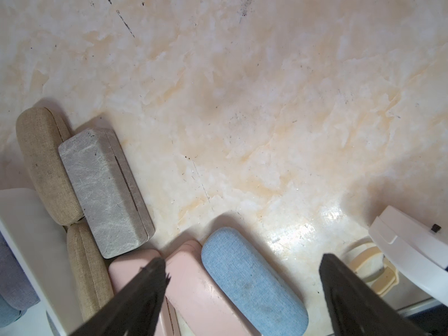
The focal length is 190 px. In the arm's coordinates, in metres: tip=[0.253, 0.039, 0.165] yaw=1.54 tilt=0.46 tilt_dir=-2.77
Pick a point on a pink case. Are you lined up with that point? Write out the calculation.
Pink case: pixel (210, 315)
Where the gripper would land: (264, 200)
Offset right in the image ≈ -0.067 m
Offset up in the image ≈ -0.142 m
Image right, in the arm's axes = (cos(yaw), sin(yaw)) = (cos(1.54), sin(1.54)) = (0.031, 1.000)
Image up, in the arm's axes = (-sin(yaw), cos(yaw)) = (-1.000, 0.031)
Move = offset right × image right + offset up × image up = -0.067 × (0.031, 1.000) + (-0.142) × (-1.000, 0.031) = (0.140, -0.071) m
Goal = tip + move = (0.253, 0.039) + (0.140, -0.071) = (0.393, -0.032) m
Length of the move = √(0.140² + (-0.071)²) = 0.157 m
Lined up (within 0.02 m)? 0.157 ≥ 0.02, so no
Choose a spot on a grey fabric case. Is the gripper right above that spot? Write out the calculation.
Grey fabric case: pixel (108, 194)
Where the gripper would land: (264, 200)
Offset right in the image ≈ -0.206 m
Offset up in the image ≈ 0.006 m
Image right, in the arm's axes = (cos(yaw), sin(yaw)) = (cos(1.54), sin(1.54)) = (0.031, 1.000)
Image up, in the arm's axes = (-sin(yaw), cos(yaw)) = (-1.000, 0.031)
Move = offset right × image right + offset up × image up = -0.206 × (0.031, 1.000) + 0.006 × (-1.000, 0.031) = (-0.012, -0.206) m
Goal = tip + move = (0.253, 0.039) + (-0.012, -0.206) = (0.241, -0.167) m
Length of the move = √((-0.012)² + (-0.206)²) = 0.206 m
Lined up (within 0.02 m)? 0.206 ≥ 0.02, so no
